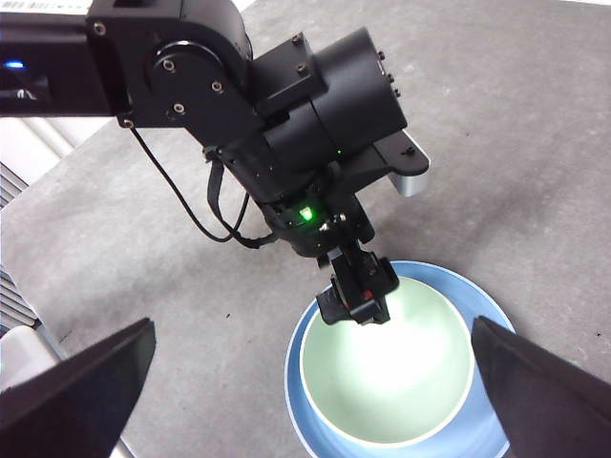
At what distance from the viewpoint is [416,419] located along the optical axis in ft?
1.106

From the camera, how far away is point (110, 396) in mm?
100

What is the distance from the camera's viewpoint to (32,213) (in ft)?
2.208

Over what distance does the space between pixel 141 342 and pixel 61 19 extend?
0.490ft

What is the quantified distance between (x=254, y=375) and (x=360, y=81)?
1.015 ft

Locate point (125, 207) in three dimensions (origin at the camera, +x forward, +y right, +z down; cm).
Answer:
(62.1, -27.0, -2.9)

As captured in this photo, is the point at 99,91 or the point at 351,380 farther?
the point at 351,380

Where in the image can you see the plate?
[297, 383]

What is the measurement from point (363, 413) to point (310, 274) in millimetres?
159

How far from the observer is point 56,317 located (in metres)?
0.534

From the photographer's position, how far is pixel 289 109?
22.5 cm

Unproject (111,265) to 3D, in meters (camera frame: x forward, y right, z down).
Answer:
(0.560, -0.261, 0.049)

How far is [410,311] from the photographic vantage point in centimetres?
38.4

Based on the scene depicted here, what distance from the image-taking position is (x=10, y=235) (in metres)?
0.657

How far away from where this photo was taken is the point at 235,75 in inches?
8.15

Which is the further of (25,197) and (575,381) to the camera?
(25,197)

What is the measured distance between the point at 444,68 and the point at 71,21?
52.5 centimetres

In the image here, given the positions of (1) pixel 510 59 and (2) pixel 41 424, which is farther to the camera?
(1) pixel 510 59
